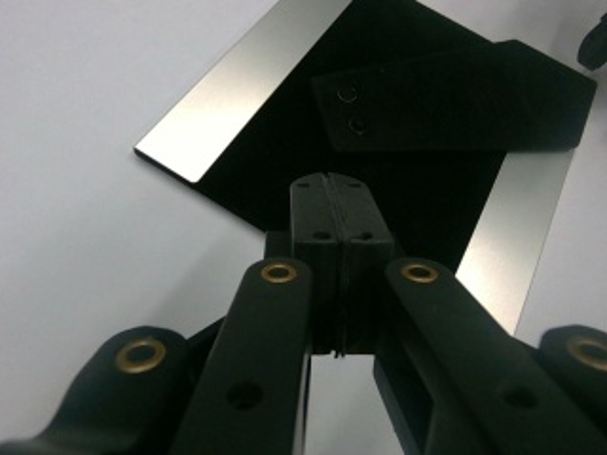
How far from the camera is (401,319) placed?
0.07 m

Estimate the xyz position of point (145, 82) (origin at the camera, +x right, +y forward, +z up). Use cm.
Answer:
(-6.9, 17.6, 6.3)

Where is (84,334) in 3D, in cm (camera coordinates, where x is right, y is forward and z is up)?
(-7.1, 13.2, -3.5)

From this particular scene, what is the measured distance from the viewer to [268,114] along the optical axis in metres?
0.18

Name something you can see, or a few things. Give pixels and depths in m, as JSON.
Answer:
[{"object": "plate", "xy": [247, 86], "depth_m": 0.184}]

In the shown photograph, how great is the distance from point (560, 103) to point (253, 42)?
0.515ft

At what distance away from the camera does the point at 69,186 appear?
152mm

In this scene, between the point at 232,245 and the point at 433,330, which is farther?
the point at 232,245

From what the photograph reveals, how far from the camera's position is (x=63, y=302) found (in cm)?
13.5

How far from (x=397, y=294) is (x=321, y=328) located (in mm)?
20

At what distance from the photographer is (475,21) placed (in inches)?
9.05

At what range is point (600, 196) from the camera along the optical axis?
0.19 meters

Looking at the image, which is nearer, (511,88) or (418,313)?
(418,313)

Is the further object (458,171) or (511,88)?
(511,88)

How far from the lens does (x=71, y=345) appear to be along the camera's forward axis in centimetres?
13.0

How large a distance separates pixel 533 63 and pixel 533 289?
126 mm

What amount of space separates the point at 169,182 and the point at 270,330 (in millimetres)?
113

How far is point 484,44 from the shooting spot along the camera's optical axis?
8.61 inches
